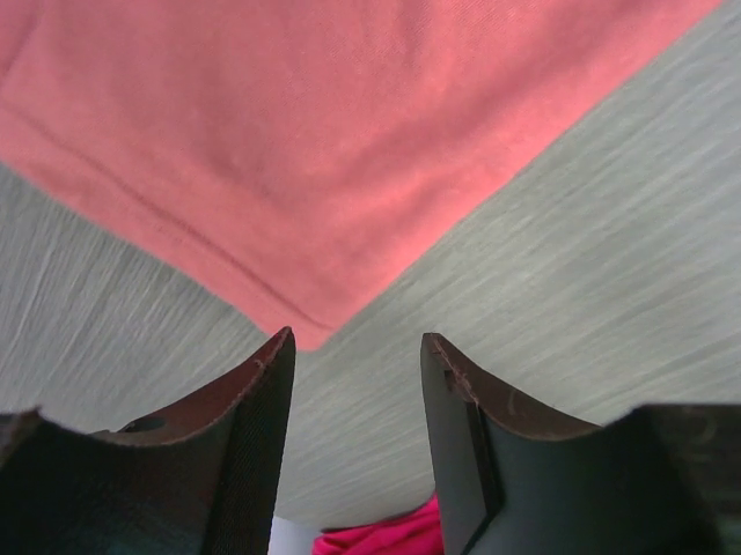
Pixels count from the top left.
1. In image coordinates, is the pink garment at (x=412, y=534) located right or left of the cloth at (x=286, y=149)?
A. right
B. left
A
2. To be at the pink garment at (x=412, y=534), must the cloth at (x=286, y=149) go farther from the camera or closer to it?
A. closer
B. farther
B
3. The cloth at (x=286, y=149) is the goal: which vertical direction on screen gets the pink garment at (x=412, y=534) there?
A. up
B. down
A
